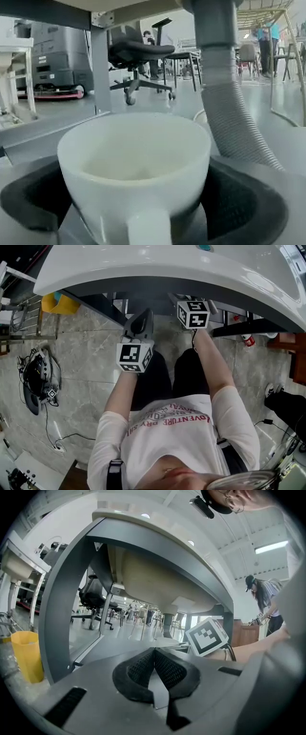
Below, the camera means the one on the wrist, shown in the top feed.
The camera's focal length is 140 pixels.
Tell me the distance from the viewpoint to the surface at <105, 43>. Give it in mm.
about 358 millimeters
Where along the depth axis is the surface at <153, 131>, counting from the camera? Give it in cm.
about 11.0 centimeters
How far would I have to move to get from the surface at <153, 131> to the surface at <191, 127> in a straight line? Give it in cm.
about 2.7 centimeters
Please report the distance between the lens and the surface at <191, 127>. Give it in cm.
about 10.2 centimeters
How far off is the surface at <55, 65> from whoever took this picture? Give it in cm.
about 106.1 centimeters
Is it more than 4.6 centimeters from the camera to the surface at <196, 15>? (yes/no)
yes
